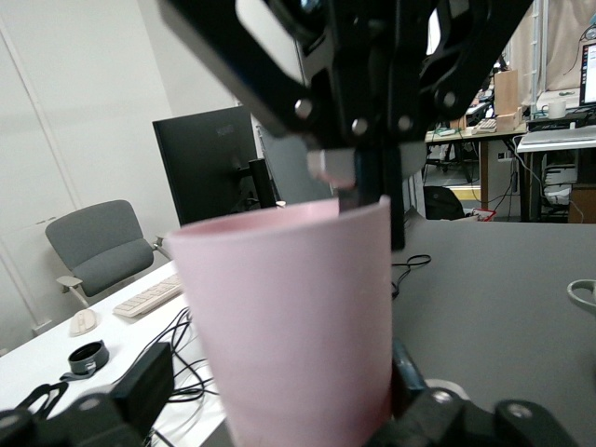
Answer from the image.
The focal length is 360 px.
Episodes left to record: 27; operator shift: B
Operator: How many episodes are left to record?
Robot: 27 episodes
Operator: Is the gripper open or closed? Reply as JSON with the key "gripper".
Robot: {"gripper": "open"}
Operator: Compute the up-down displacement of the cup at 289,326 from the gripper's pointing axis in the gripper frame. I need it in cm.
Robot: up: 4.2
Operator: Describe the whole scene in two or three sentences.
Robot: A pink cup fills the middle of the view, with black gripper parts around it. To the left is a white desk with a keyboard, a mouse, a roll of tape, scissors and tangled black cables, with a grey office chair and a dark monitor behind it. To the right is a grey surface, with more desks and a screen in the background.
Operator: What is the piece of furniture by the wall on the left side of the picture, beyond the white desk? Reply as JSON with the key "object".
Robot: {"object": "office chair"}
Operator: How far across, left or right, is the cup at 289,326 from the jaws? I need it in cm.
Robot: right: 0.7
